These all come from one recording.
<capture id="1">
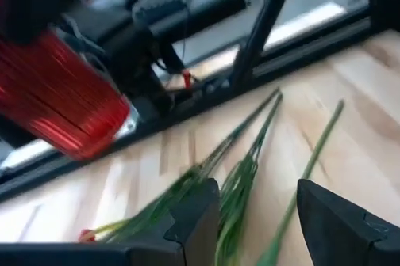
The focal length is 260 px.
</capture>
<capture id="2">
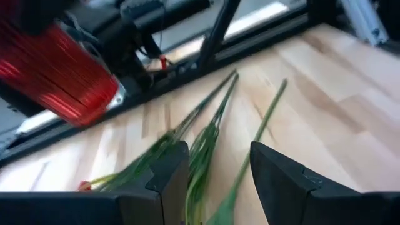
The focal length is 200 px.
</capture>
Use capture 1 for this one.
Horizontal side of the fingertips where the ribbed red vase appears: left
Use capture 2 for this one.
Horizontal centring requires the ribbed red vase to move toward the right.
